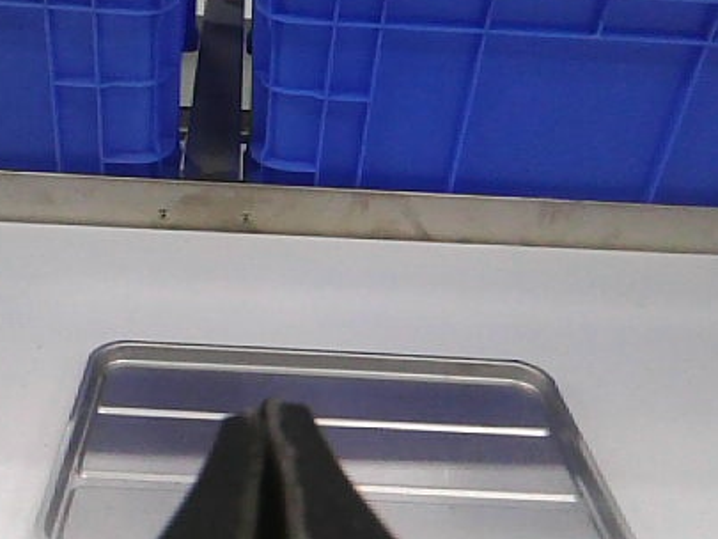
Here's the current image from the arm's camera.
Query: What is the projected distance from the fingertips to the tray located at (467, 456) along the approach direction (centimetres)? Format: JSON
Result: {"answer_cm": 22.8}
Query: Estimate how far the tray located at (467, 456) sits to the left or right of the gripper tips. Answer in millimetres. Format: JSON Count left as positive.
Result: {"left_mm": -93}
